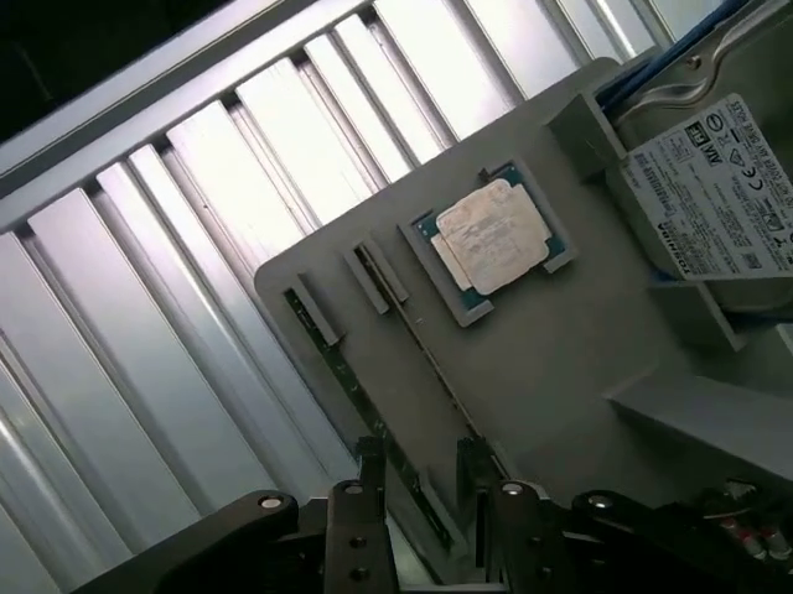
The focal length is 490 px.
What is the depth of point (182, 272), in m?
0.239
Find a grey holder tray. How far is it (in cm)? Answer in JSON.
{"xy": [558, 359], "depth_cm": 23.7}
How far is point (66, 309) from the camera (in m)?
0.238
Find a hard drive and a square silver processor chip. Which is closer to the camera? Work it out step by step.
Hard drive: at (713, 186), depth ≈ 16.7 cm
Square silver processor chip: at (498, 239), depth ≈ 22.2 cm
Comparison: 16.7 < 22.2
Answer: hard drive
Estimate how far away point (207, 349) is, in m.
0.240
